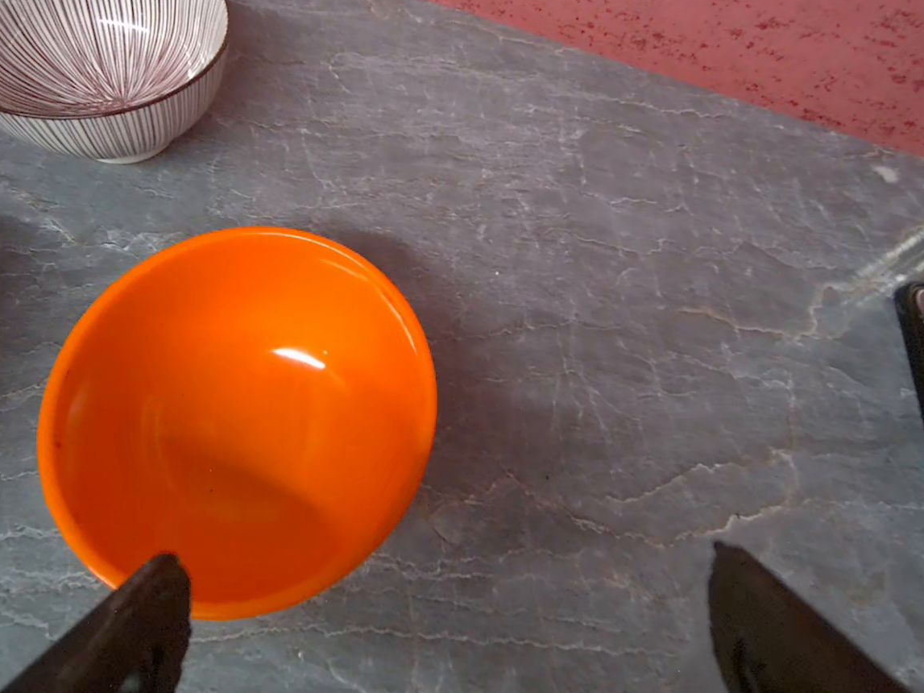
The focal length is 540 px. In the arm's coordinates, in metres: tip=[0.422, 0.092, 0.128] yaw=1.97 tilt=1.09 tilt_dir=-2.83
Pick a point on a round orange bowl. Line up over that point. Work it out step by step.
Round orange bowl: pixel (242, 403)
Where the gripper would land: (382, 637)
Offset right in the picture: about -0.059 m
Offset up in the picture: about 0.067 m
Picture right, in the arm's axes = (cos(yaw), sin(yaw)) = (cos(1.97), sin(1.97)) = (-0.389, 0.921)
Picture up, in the arm's axes = (-sin(yaw), cos(yaw)) = (-0.921, -0.389)
Move = offset right * picture right + offset up * picture up = -0.059 * (-0.389, 0.921) + 0.067 * (-0.921, -0.389) = (-0.039, -0.080) m
Target = tip + move = (0.422, 0.092) + (-0.039, -0.080) = (0.383, 0.012) m
Length of the move = sqrt((-0.039)^2 + (-0.080)^2) = 0.089 m
Lined up before the move (within 0.02 m)? 0.089 >= 0.02, so no
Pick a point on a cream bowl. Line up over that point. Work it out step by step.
Cream bowl: pixel (69, 27)
Where the gripper would land: (382, 637)
Offset right in the picture: about -0.173 m
Offset up in the picture: about 0.228 m
Picture right, in the arm's axes = (cos(yaw), sin(yaw)) = (cos(1.97), sin(1.97)) = (-0.389, 0.921)
Picture up, in the arm's axes = (-sin(yaw), cos(yaw)) = (-0.921, -0.389)
Move = offset right * picture right + offset up * picture up = -0.173 * (-0.389, 0.921) + 0.228 * (-0.921, -0.389) = (-0.143, -0.248) m
Target = tip + move = (0.422, 0.092) + (-0.143, -0.248) = (0.279, -0.156) m
Length of the move = sqrt((-0.143)^2 + (-0.248)^2) = 0.286 m
Lined up before the move (within 0.02 m)? 0.286 >= 0.02, so no
